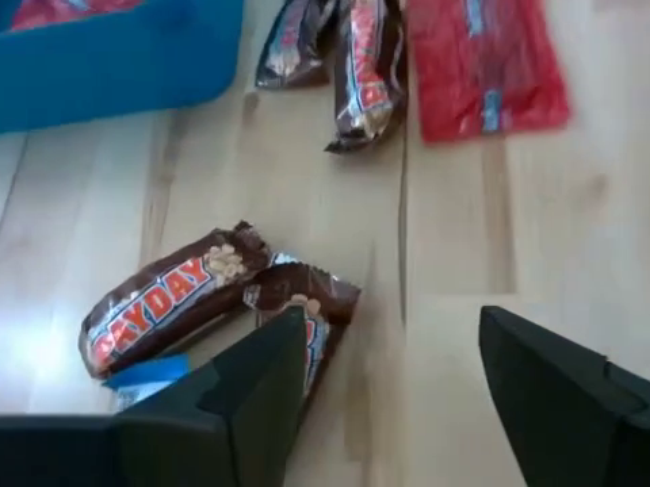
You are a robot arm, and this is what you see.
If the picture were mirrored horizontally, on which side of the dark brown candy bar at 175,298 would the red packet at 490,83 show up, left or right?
Left.
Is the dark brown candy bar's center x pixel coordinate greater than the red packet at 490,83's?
No.
